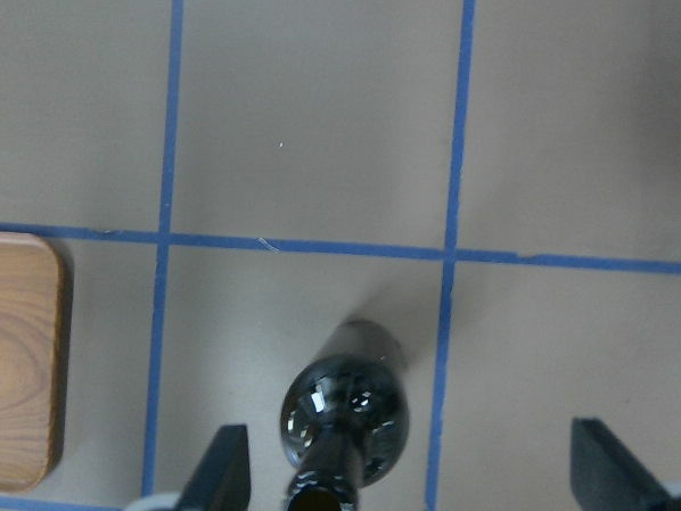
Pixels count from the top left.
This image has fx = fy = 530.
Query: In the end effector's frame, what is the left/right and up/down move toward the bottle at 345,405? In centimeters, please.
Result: To line the gripper up with the bottle at 345,405 in its own frame, it should move 2.3 centimeters left and 4.1 centimeters down.
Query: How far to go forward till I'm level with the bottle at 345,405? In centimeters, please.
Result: Moving straight along its axis, the tool tip reaches the level of the bottle at 345,405 after 10.9 centimeters.
